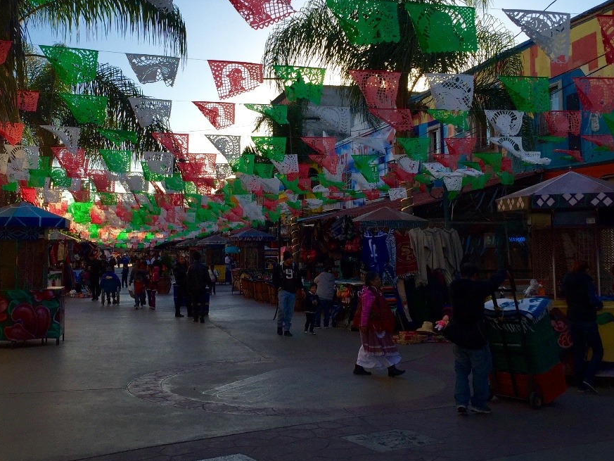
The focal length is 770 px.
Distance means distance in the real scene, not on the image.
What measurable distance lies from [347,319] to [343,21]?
409 inches

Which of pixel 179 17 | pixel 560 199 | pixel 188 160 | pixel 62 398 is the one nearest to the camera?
pixel 62 398

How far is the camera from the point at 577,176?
12469 mm

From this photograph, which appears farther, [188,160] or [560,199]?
[188,160]

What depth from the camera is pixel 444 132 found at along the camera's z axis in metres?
28.0

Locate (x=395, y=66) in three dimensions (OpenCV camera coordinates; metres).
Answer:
(2.12, -3.93, 18.47)

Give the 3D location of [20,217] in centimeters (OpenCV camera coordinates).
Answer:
(-587, -26, 1549)

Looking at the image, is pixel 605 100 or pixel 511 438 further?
pixel 605 100

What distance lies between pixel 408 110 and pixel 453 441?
1035 centimetres

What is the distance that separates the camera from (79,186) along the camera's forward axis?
2839 cm

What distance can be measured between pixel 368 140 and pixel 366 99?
6.79 metres

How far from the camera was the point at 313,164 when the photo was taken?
28.3m

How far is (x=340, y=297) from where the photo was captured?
19823mm

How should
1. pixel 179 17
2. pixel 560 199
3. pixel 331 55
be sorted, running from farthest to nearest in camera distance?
1. pixel 331 55
2. pixel 179 17
3. pixel 560 199

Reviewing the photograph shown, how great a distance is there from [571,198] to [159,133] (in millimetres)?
11408

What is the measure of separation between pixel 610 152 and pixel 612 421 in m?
13.0

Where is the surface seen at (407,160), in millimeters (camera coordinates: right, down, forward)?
(2459, -1732, 19031)

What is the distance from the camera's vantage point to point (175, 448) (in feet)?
23.5

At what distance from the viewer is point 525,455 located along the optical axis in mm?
6854

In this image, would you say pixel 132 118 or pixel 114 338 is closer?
pixel 114 338

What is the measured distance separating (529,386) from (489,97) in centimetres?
1268

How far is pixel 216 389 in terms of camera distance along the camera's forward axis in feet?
34.2

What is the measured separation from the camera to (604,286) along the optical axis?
13.5 m
